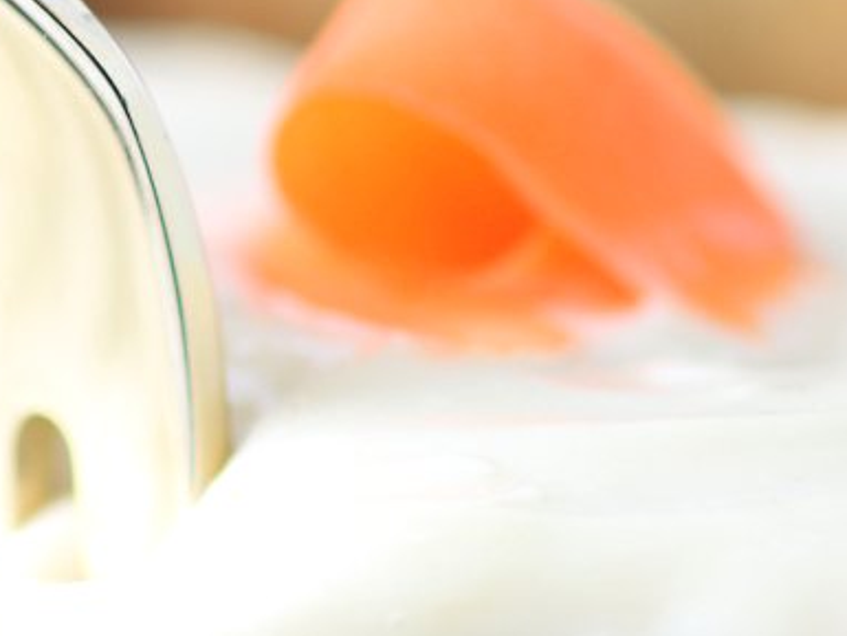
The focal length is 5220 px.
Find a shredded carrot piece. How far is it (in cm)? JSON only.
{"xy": [509, 159], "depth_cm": 21.4}
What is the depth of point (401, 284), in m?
0.215
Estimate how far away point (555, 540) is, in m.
0.185
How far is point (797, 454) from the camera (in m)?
0.192
